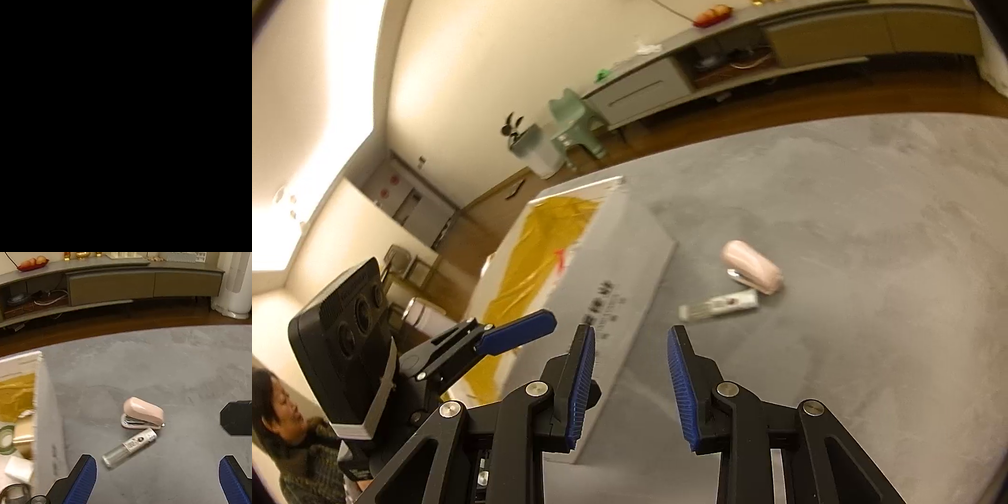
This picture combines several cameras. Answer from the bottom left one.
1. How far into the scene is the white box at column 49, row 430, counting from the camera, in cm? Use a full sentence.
In camera coordinates, the white box at column 49, row 430 has a depth of 19.4 centimetres.
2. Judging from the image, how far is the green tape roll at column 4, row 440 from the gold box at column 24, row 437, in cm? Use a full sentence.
The distance from the green tape roll at column 4, row 440 to the gold box at column 24, row 437 is 8.0 centimetres.
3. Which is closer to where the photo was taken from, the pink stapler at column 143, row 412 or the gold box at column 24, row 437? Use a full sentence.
In this photo, of the pink stapler at column 143, row 412 and the gold box at column 24, row 437, the one closer to the camera is the gold box.
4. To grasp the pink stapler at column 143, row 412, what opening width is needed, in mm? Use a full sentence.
In reality, the pink stapler at column 143, row 412 is 56 millimetres wide.
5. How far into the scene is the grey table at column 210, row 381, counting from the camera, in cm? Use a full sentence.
Looking through the camera, the grey table at column 210, row 381 is about 40.4 centimetres away.
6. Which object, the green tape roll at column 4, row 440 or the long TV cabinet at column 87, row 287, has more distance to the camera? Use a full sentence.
Measured from the camera, the farther of the green tape roll at column 4, row 440 and the long TV cabinet at column 87, row 287 is the long TV cabinet.
